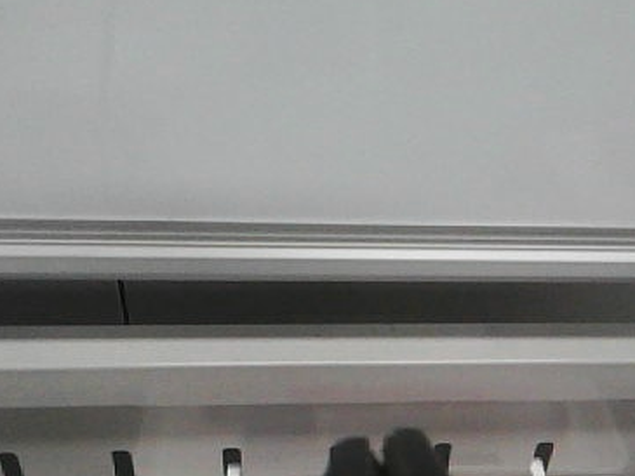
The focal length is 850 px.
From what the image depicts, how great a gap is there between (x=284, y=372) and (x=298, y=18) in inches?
4.80

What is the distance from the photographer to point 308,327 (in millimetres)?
288

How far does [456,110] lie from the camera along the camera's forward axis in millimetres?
232

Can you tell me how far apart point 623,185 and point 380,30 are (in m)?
0.087

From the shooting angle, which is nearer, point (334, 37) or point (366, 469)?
point (366, 469)

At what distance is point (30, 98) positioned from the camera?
9.05 inches

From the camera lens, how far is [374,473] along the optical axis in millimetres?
99

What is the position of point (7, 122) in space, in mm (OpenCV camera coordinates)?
(-81, -30, 234)

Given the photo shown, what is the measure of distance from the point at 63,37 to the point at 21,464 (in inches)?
6.93

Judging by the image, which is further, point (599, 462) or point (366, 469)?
point (599, 462)

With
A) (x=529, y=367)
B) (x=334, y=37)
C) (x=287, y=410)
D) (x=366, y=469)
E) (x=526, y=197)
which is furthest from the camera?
(x=287, y=410)

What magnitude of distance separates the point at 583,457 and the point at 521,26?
0.619 feet

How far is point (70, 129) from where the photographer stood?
9.27 inches

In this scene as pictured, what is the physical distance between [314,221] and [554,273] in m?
0.076

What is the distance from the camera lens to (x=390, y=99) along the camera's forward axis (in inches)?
9.06

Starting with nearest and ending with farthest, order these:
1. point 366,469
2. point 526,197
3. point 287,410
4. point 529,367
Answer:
point 366,469 → point 526,197 → point 529,367 → point 287,410

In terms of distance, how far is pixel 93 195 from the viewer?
0.815 ft

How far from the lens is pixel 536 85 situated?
0.746 ft

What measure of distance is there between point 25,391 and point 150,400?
1.57 inches

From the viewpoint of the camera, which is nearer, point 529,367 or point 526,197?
point 526,197

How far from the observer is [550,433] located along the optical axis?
1.056 ft

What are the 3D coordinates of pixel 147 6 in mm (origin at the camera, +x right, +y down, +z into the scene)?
(-41, -57, 215)

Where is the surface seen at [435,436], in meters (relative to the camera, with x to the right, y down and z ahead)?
(0.045, 0.076, 0.322)
